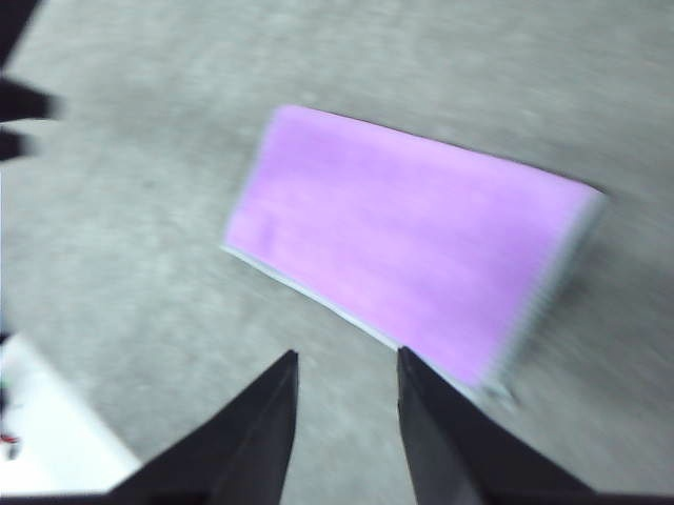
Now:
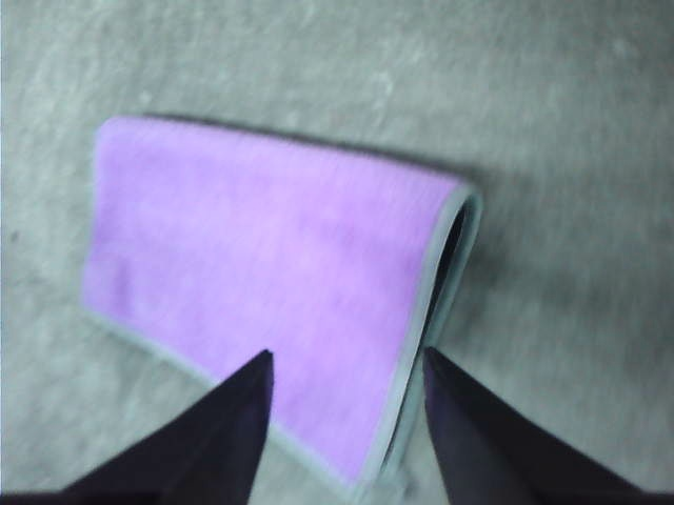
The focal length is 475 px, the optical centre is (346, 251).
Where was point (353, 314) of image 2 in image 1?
[483, 273]
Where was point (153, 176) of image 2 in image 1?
[318, 153]
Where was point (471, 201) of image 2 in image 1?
[592, 206]
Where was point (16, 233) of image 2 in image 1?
[151, 182]
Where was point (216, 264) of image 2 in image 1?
[361, 227]
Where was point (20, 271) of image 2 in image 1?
[149, 214]
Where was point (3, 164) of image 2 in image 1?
[148, 126]
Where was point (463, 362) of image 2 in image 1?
[567, 319]
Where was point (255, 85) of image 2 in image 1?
[416, 103]
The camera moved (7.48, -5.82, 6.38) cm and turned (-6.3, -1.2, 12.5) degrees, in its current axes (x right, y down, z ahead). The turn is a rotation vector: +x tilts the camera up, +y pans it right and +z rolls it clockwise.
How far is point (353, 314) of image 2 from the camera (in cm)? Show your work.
Same point in image 1: (483, 273)
Lens distortion: small
Without the rotation = (483, 273) rotated by (6.3, 1.2, -12.5) degrees = (490, 189)
Disparity in x = 490 - 353 = 137 px
Pixels from centre = 490 - 346 = 144 px
Depth = (focal length * move right - pixels from centre * move ahead) / disparity = (475 * 7.48 - 144 * 6.38) / 137 = (3553 - 918.72) / 137 = 2634.28 / 137 = 19.2 cm
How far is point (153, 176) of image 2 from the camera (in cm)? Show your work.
Same point in image 1: (318, 153)
Lens distortion: small
Without the rotation = (318, 153) rotated by (6.3, 1.2, -12.5) degrees = (300, 105)
Disparity in x = 300 - 153 = 147 px
Pixels from centre = 300 - 346 = -46 px
Depth = (focal length * move right - pixels from centre * move ahead) / disparity = (475 * 7.48 - (-46) * 6.38) / 147 = (3553 - (-293.48)) / 147 = 3846.48 / 147 = 26.2 cm
